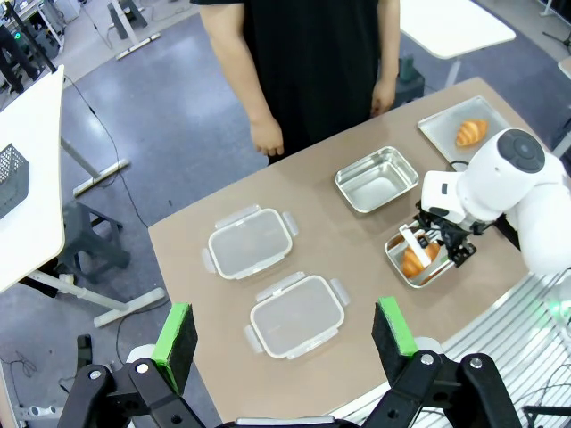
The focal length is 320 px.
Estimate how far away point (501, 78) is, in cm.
204.1
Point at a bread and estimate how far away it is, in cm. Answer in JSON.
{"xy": [473, 131], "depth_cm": 78.3}
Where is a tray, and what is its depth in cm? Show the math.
Position in the image: (384, 176)
Edges: (365, 157), (389, 201)
Size in the image = √((389 − 365)² + (201 − 157)²) = 50 px
Actual size ≈ 12.6 cm
Distance from the camera = focal length × actual size ÷ size in the image = 320 × 12.6 ÷ 50 = 80.6 cm
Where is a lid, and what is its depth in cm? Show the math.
Position in the image: (302, 316)
Edges: (260, 339), (334, 296)
Size in the image = √((334 − 260)² + (339 − 296)²) = 86 px
Actual size ≈ 19.0 cm
Distance from the camera = focal length × actual size ÷ size in the image = 320 × 19.0 ÷ 86 = 70.7 cm
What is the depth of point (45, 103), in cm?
118.1
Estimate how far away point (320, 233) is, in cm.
75.7
